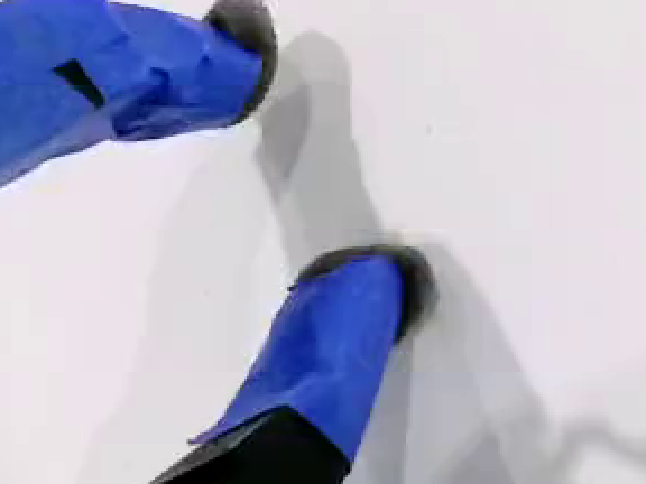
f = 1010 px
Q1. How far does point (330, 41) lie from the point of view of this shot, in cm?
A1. 12.5

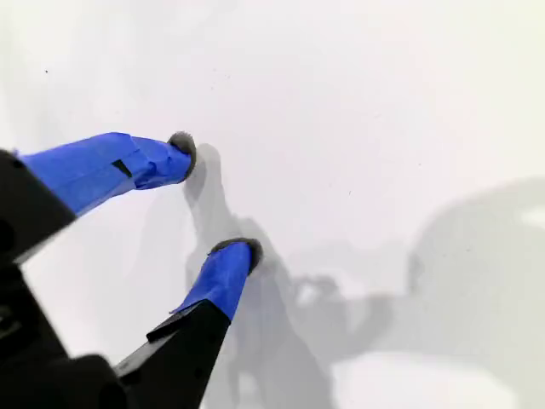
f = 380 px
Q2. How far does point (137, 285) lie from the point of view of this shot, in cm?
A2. 14.3

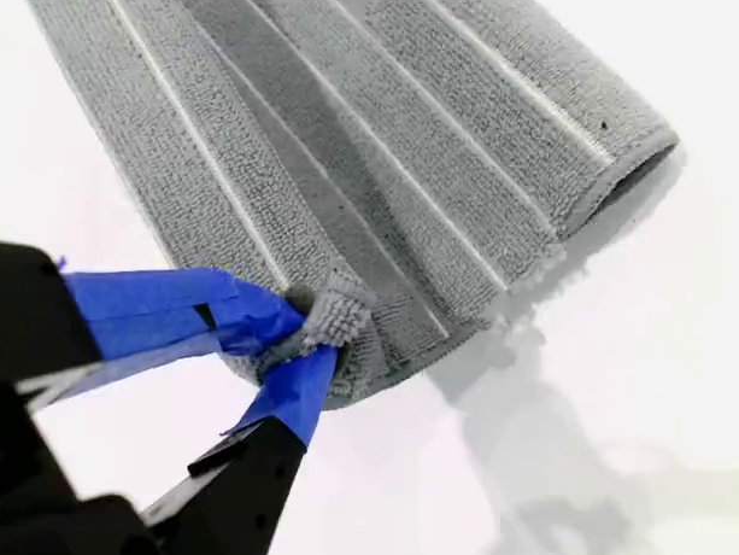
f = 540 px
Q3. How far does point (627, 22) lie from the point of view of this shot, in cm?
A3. 16.5

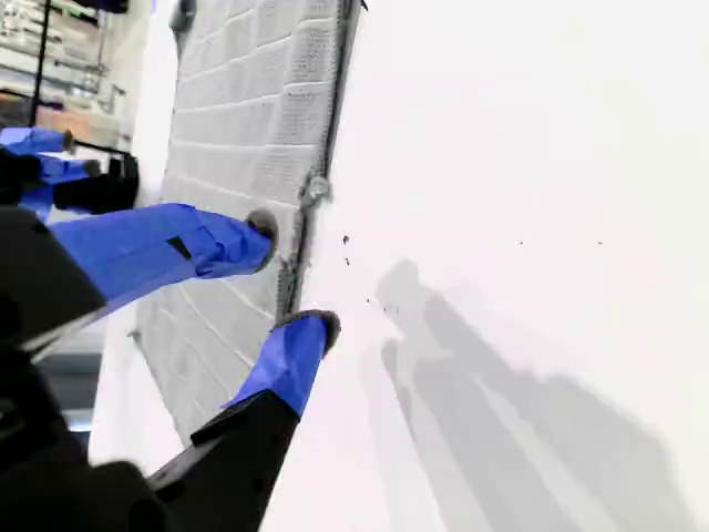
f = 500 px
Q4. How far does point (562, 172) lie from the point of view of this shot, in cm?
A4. 11.1

